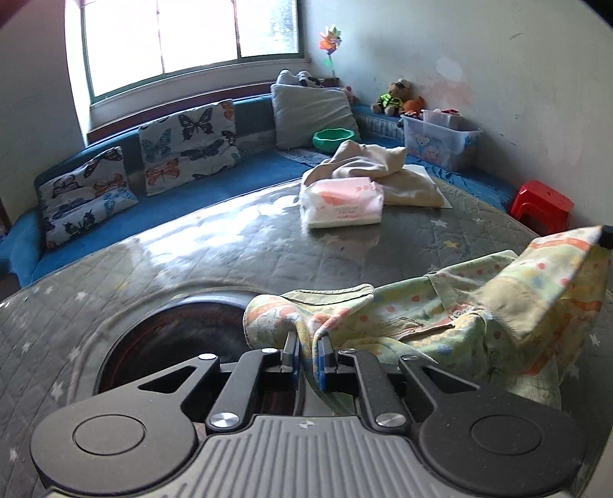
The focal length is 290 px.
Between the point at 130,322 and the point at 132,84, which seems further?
the point at 132,84

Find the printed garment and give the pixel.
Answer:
(479, 325)

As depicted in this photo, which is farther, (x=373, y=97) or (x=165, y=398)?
(x=373, y=97)

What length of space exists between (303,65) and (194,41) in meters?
1.10

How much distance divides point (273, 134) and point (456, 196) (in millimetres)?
1590

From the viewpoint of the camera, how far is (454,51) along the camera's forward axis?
1.17 metres

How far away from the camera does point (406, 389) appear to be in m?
0.09

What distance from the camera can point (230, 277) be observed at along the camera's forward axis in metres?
0.37

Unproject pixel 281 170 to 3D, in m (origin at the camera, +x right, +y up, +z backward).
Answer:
(-0.149, 0.544, -1.491)

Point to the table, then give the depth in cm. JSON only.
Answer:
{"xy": [230, 260], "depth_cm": 39.7}

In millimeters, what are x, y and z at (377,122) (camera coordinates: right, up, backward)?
(473, 1020, -1749)

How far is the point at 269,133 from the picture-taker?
1.78m

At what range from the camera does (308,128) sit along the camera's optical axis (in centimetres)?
174.0

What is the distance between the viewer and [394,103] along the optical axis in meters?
1.67

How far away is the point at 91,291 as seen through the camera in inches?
14.10

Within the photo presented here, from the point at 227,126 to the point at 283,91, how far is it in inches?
18.94

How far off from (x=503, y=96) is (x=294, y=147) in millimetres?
1368

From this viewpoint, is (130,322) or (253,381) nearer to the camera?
(253,381)

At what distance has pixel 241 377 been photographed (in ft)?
0.27
